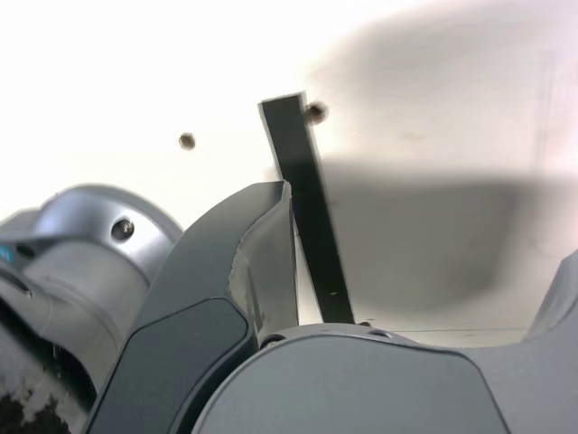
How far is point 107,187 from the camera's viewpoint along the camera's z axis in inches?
7.68

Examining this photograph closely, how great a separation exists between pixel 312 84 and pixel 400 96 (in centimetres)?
3.7

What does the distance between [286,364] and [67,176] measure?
194mm

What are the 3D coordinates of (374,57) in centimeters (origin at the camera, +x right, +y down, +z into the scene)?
(3.5, -6.3, 13.7)

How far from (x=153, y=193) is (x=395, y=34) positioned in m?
0.141

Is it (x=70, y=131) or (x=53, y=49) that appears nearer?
(x=53, y=49)

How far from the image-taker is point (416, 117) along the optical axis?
0.482ft

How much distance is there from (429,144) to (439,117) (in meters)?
0.012

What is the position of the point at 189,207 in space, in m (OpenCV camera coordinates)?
(-0.053, -0.006, 0.194)

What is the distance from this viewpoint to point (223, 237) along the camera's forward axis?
0.303 ft

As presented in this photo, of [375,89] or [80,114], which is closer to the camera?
[375,89]

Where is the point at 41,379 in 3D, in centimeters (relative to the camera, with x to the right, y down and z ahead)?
(-9.7, 6.4, 13.8)

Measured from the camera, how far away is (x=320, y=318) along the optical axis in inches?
8.78

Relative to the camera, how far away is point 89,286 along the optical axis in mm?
172

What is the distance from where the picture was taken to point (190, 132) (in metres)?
0.170

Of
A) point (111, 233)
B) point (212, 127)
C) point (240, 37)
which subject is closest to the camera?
point (240, 37)

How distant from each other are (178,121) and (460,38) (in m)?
0.124

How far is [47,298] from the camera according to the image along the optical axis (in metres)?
0.150

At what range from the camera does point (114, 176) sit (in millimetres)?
193

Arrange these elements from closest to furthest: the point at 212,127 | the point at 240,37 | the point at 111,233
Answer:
1. the point at 240,37
2. the point at 212,127
3. the point at 111,233

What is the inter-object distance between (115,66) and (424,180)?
0.150 meters

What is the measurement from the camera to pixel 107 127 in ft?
0.580
